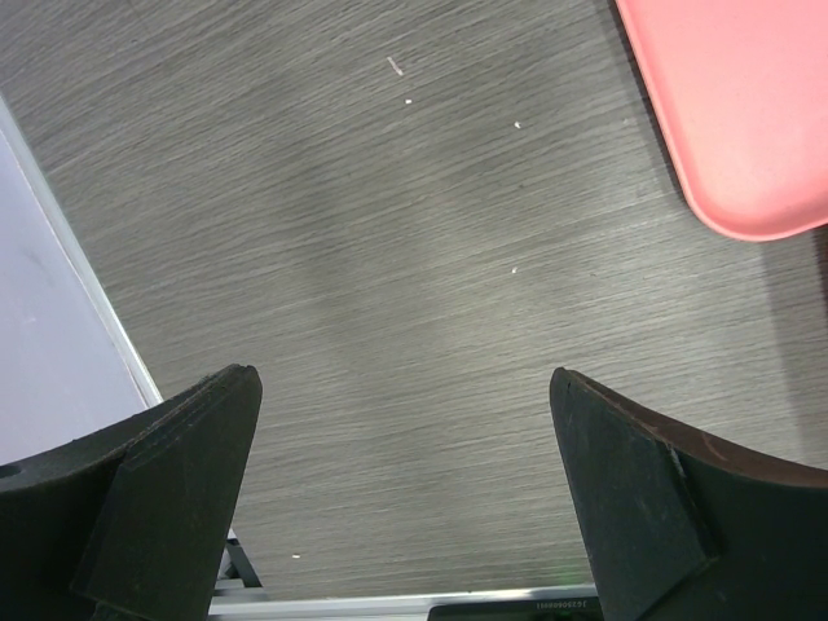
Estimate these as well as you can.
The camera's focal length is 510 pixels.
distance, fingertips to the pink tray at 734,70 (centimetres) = 19
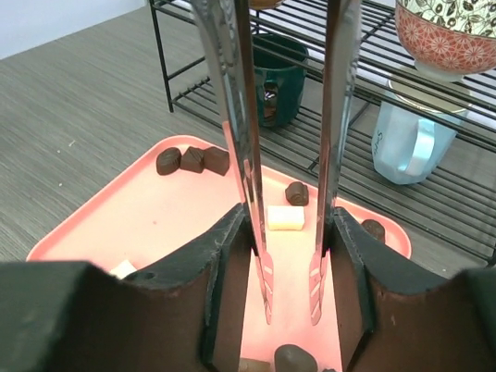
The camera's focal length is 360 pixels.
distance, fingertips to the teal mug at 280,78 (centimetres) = 28
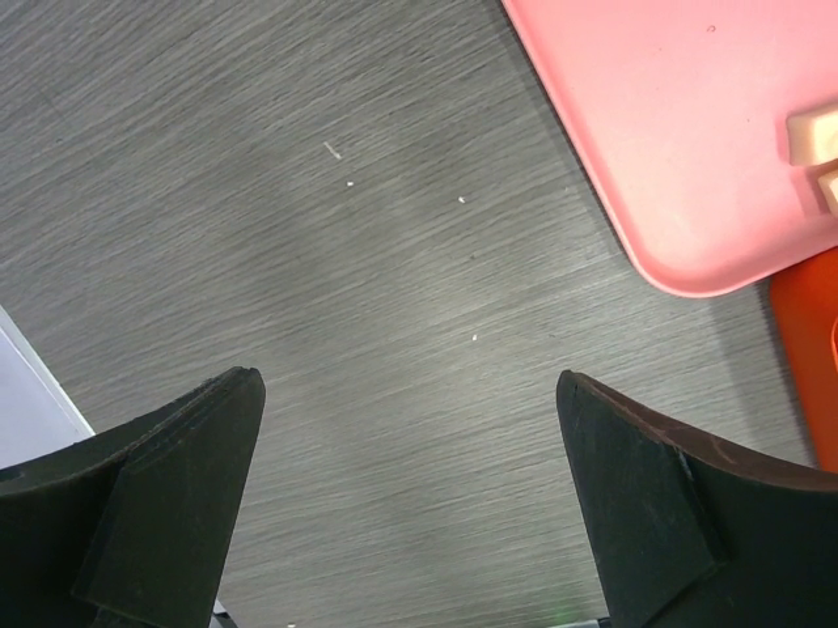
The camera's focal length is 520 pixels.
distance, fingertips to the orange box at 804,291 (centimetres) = 18
